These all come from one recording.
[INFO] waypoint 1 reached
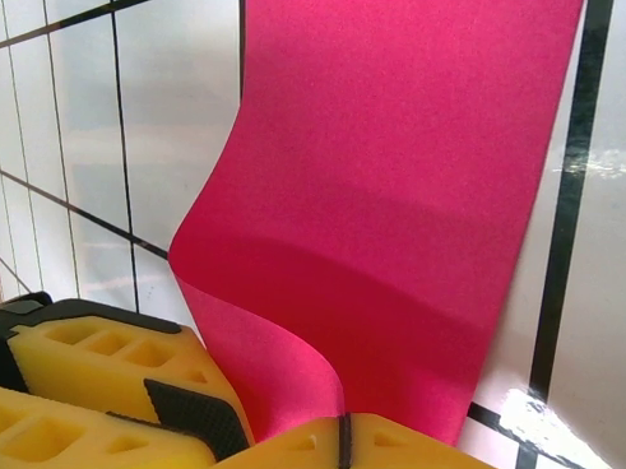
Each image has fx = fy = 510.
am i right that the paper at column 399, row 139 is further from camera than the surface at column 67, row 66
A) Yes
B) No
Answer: B) No
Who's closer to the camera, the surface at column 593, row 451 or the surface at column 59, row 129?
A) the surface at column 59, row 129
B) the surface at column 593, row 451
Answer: B) the surface at column 593, row 451
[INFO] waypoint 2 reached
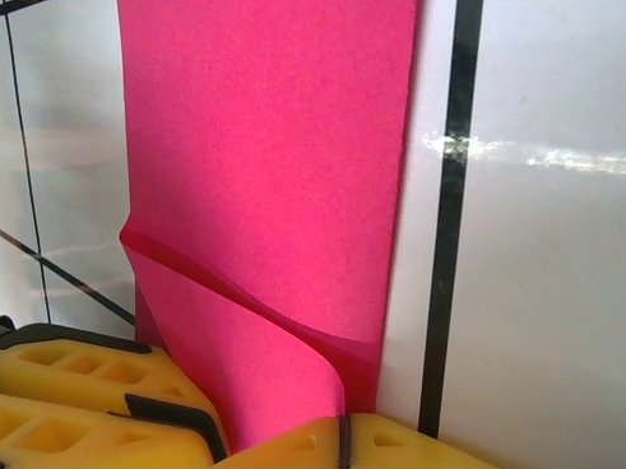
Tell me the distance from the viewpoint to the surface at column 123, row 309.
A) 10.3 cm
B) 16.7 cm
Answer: B) 16.7 cm
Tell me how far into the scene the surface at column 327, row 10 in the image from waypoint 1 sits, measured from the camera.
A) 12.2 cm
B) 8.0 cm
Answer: A) 12.2 cm
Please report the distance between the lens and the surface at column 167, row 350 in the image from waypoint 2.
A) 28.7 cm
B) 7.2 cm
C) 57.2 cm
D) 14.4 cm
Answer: D) 14.4 cm
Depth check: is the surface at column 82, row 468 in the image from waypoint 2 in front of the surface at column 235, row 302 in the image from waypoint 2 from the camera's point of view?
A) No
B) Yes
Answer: B) Yes
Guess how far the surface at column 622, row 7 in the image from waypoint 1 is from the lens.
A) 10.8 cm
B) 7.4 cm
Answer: B) 7.4 cm
